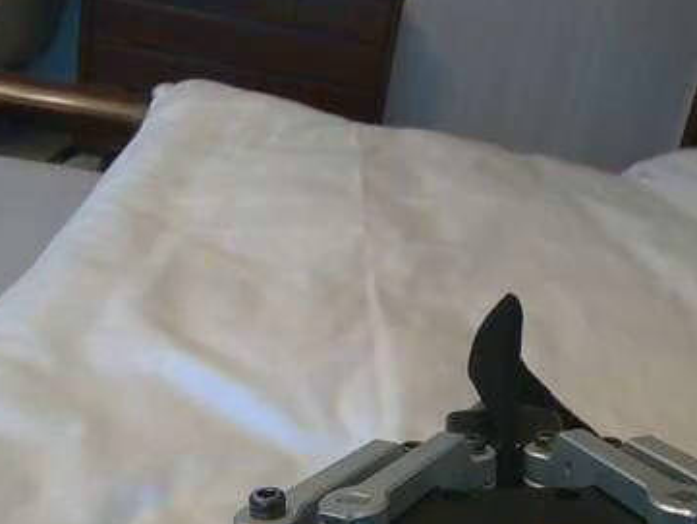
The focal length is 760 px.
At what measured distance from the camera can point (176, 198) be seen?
2.994 feet

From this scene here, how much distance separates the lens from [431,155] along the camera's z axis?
1306 mm

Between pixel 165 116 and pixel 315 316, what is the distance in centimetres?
78.6

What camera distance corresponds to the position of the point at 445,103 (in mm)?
3543

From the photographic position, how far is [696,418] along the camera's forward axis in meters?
0.595

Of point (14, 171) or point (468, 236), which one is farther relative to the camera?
point (14, 171)

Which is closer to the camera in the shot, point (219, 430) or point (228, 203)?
point (219, 430)

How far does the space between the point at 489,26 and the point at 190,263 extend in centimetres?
302.0

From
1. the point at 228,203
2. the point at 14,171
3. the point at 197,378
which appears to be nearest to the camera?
the point at 197,378

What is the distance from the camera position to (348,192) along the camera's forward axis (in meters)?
0.986

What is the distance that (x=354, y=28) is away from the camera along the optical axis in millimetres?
2937

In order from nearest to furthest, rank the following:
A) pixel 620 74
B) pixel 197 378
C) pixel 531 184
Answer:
pixel 197 378
pixel 531 184
pixel 620 74

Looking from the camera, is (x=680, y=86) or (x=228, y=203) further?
(x=680, y=86)

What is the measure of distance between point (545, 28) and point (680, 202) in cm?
221.3

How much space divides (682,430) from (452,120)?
10.216 feet

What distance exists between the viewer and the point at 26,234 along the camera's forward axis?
3.853 feet

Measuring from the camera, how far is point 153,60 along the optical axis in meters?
2.946

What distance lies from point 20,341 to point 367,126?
3.258 feet

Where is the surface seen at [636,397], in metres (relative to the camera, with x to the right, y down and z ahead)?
(0.240, 0.113, 0.611)

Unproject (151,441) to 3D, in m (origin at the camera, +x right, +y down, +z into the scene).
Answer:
(-0.112, 0.104, 0.463)

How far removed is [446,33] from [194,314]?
10.051 feet

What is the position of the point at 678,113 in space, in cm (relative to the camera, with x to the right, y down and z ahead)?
(164.7, -74.5, 361.1)

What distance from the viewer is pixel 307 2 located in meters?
2.898
